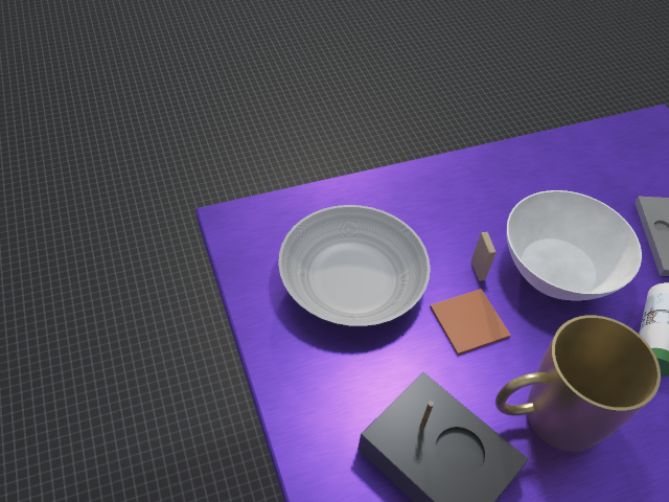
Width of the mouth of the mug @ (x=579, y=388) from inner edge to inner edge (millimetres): 88 mm
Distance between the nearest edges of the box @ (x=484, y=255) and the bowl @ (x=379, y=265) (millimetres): 61 mm
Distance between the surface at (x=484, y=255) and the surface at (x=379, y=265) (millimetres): 118 mm
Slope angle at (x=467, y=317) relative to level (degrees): 0°
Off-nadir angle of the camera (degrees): 38°
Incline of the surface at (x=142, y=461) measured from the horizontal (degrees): 0°
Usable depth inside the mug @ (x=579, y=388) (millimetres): 104 mm
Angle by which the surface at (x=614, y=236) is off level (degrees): 63°
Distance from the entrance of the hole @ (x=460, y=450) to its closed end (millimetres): 6 mm
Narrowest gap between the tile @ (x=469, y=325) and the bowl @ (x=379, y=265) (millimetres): 25 mm
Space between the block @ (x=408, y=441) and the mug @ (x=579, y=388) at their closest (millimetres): 18 mm
